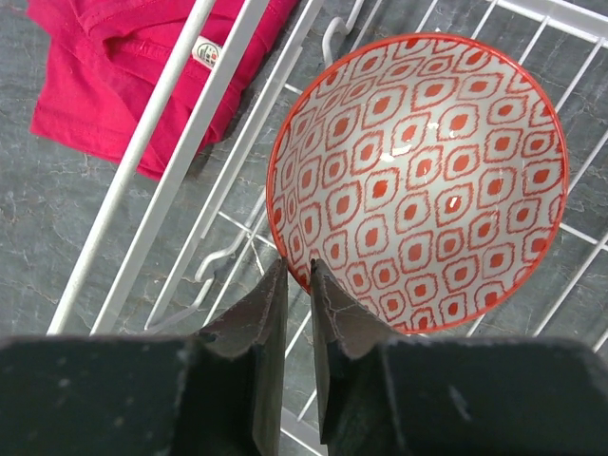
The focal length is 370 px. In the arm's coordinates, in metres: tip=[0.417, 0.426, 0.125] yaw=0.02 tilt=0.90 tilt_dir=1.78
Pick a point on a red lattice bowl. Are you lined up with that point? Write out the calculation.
Red lattice bowl: pixel (419, 170)
Spot straight below the gripper: (300, 270)
Offset right in the picture ≈ 0.048 m
Offset up in the picture ≈ 0.042 m
Picture right, in the arm's axes = (cos(yaw), sin(yaw)) = (cos(0.02), sin(0.02)) = (1.000, 0.020)
Picture up, in the arm's axes = (-sin(yaw), cos(yaw)) = (-0.020, 1.000)
Move = offset right × picture right + offset up × picture up = 0.048 × (1.000, 0.020) + 0.042 × (-0.020, 1.000) = (0.047, 0.043) m
New position = tip + move = (0.417, 0.426) + (0.047, 0.043) = (0.464, 0.469) m
Distance to move = √(0.047² + 0.043²) = 0.064 m
Lined up (within 0.02 m)? 0.064 ≥ 0.02, so no
